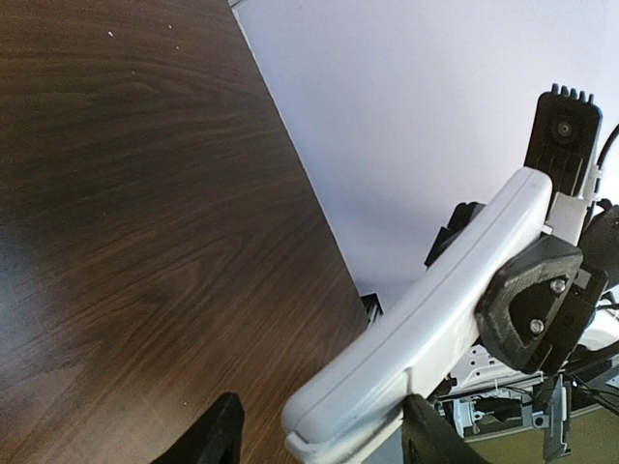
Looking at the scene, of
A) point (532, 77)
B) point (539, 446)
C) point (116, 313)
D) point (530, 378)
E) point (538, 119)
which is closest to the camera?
point (538, 119)

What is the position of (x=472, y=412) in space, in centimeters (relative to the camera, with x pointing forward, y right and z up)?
(114.9, 65.4, -72.1)

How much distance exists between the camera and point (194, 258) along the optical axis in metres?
0.284

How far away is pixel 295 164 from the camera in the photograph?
0.546 m

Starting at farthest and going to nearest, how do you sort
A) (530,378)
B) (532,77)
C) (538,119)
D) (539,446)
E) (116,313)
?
(539,446) → (530,378) → (532,77) → (116,313) → (538,119)

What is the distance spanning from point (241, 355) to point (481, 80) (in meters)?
0.570

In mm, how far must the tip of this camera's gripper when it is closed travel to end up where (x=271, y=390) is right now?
253

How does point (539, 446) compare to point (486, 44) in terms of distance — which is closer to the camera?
point (486, 44)

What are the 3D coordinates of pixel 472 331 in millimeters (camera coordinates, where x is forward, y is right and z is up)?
(99, 52, -30)

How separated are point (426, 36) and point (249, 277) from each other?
51.0 cm

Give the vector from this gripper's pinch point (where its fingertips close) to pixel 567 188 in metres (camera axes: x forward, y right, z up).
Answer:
(0.036, 0.124, 0.080)

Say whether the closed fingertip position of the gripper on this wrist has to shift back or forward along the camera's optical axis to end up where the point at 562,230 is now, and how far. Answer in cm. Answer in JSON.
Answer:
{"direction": "forward", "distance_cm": 4.8}

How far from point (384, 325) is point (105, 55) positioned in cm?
33.4

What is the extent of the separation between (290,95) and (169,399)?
565 millimetres

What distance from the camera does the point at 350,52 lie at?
1.767 ft

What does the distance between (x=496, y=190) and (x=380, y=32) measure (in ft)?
1.194

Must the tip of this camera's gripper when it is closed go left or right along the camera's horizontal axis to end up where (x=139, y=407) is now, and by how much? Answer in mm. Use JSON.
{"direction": "left", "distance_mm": 127}

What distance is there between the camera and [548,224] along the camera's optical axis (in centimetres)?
14.6

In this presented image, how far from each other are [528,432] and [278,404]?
302.1cm

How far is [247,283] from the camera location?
0.341 meters

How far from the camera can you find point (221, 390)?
10.28 inches

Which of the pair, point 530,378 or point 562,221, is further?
point 530,378

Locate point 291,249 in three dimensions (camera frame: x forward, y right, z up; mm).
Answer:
(448, -36, -11)

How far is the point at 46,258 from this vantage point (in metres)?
0.159

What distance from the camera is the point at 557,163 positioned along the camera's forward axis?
0.130 meters

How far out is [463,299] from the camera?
81 mm

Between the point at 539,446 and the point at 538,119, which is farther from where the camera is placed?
the point at 539,446
